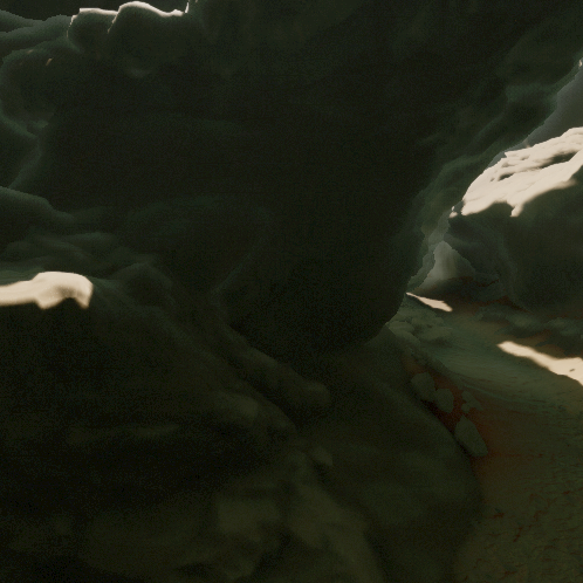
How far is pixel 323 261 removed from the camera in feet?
42.9

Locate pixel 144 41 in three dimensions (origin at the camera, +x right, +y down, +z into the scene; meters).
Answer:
(-5.40, -9.13, 14.48)

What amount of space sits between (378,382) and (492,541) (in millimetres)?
5302

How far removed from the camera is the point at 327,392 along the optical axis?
11534 millimetres

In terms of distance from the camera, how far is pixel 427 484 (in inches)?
398

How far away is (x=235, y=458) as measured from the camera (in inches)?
331

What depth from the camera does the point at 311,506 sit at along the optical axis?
320 inches

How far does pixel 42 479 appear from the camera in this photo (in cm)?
680

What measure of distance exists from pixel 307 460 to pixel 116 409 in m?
5.03

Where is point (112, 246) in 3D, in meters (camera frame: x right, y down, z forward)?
(-4.94, -1.21, 10.51)

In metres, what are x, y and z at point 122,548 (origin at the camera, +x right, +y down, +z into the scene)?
(-3.19, 4.86, 6.77)

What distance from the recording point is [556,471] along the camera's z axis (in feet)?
37.7

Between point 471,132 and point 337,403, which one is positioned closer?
point 337,403

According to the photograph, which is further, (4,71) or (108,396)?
(4,71)

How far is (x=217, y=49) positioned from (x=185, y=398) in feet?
46.3

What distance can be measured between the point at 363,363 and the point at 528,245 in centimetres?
2046

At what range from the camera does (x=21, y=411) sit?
19.8 feet

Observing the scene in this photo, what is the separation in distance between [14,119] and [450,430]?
808 inches

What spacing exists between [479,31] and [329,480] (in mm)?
14251

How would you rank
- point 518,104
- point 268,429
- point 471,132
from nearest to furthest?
1. point 268,429
2. point 471,132
3. point 518,104

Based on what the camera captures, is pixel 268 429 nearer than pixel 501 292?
Yes

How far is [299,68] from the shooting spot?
1526cm

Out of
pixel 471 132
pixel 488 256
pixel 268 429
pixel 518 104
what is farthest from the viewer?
pixel 488 256
